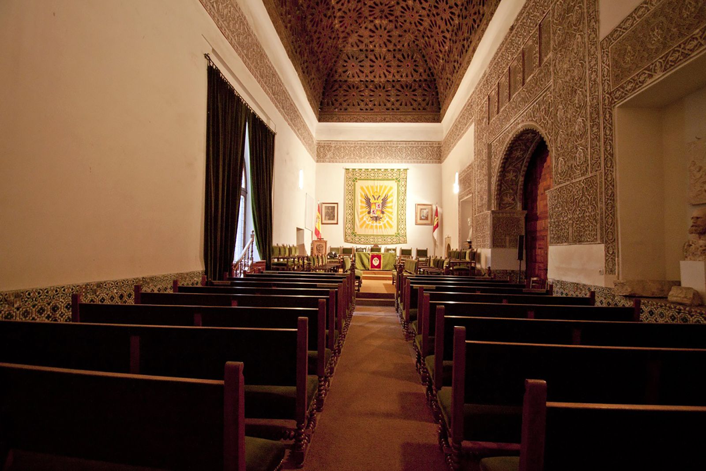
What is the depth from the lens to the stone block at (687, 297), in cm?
280.7
